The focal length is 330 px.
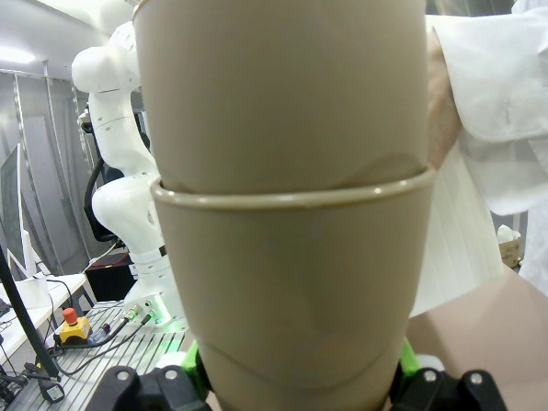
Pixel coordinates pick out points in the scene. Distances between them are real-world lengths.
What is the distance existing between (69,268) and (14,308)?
3.87 metres

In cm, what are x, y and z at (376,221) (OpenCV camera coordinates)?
(2.0, 0.3, 6.2)

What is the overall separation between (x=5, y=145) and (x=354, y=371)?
3.79 meters

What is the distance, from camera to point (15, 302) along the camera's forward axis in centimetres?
44.0

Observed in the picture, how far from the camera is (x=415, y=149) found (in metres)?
0.07

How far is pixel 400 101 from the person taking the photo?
6.0 centimetres

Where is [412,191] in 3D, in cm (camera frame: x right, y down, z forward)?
(2.9, -0.3, 6.4)

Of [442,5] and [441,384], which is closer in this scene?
[441,384]

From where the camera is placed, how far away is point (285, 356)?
0.07 meters

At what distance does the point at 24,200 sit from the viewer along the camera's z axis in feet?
9.31

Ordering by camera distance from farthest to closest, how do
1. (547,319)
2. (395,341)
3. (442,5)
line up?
(442,5) > (547,319) > (395,341)

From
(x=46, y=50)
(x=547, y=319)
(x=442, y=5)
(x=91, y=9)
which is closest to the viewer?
(x=547, y=319)

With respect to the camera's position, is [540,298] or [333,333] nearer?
[333,333]

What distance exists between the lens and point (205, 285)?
71 mm

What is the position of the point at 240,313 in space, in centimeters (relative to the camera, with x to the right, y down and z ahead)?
(-0.7, 2.4, 6.9)

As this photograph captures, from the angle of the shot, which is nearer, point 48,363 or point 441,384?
point 441,384

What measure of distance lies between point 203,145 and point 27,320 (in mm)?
627

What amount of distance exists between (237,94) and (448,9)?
23.270 ft

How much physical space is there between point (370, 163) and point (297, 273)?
1.00 inches

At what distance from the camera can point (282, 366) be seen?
0.07 m

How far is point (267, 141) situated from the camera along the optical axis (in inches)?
2.24

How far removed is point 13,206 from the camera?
0.75 metres

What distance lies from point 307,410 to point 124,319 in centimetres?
82.0
